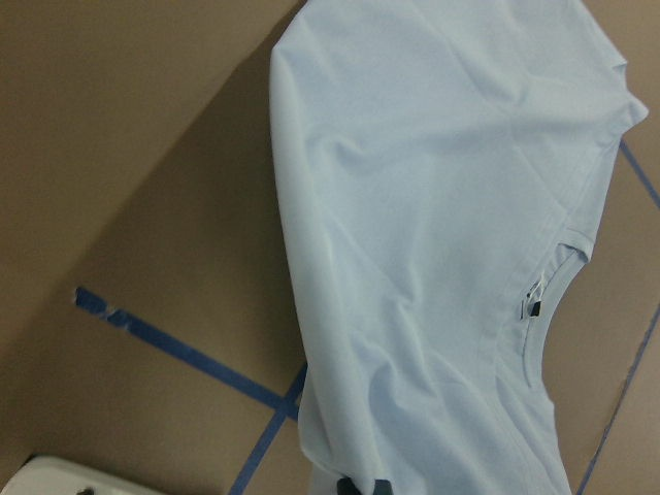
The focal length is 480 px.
1. Depth to the spot at pixel (30,63), please. In centimeters, please. Round it.
Around 26 centimeters
2. Which lies at the greater depth: the spot at pixel (216,297) or the spot at pixel (550,133)?
The spot at pixel (550,133)
3. Can you tell how far the spot at pixel (469,251) is from the camera (centimeters)? Round it.
Around 42 centimeters
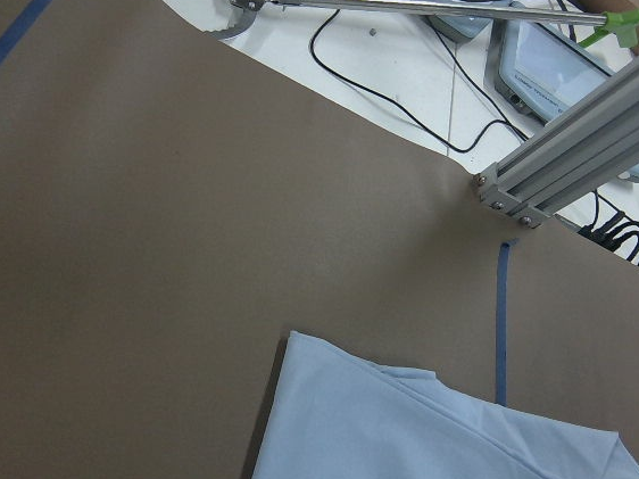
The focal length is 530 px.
4. Depth to the spot at pixel (503,101), please. In centimeters, please. Round it.
Around 76 centimeters
5. Which lies at the greater depth: the spot at pixel (276,428) or the spot at pixel (611,132)?
The spot at pixel (611,132)
6. Can you tell how far the spot at pixel (299,271) is from the camera (centimeters)? Round it.
Around 36 centimeters
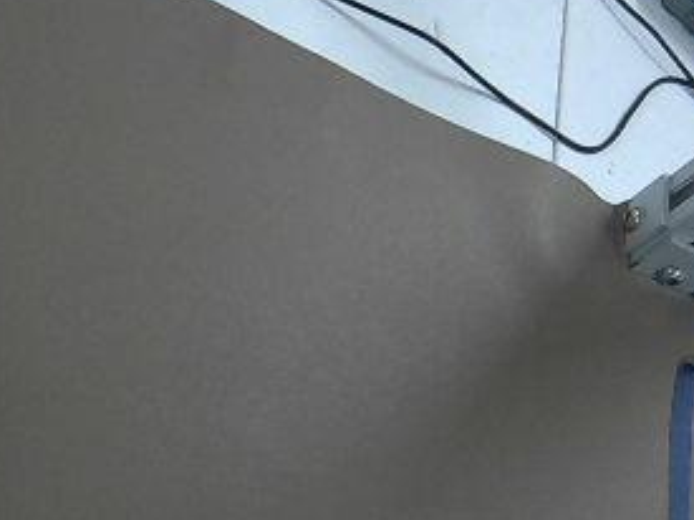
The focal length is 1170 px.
7. Depth to the spot at pixel (331,415), please. In centimeters, please. Round it.
Around 36 centimeters
8. Which lies at the greater depth: the spot at pixel (117,172) or the spot at pixel (662,364)?
The spot at pixel (662,364)
9. Can you tell how far the spot at pixel (223,314) is from the camera (centimeters)? Round it.
Around 36 centimeters
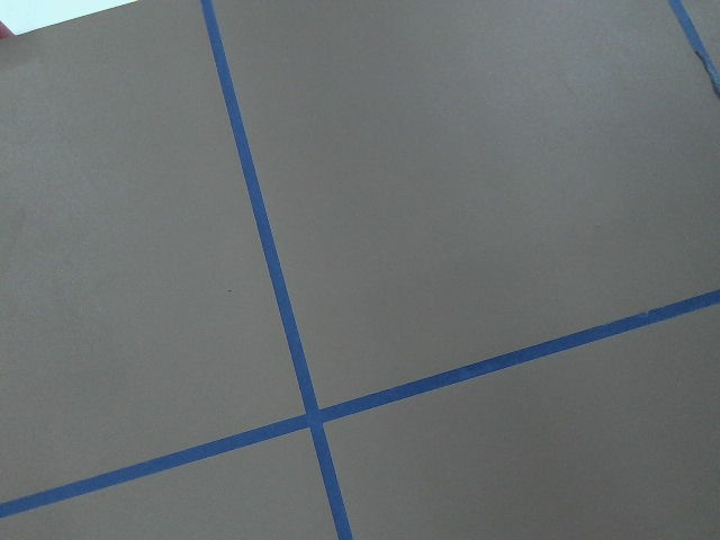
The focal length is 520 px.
10. Depth to the spot at pixel (520,68), please. In centimeters, please. Round it.
Around 45 centimeters
11. Can you tell how far the spot at pixel (48,164) is from the camera (centimeters)? Round it.
Around 45 centimeters
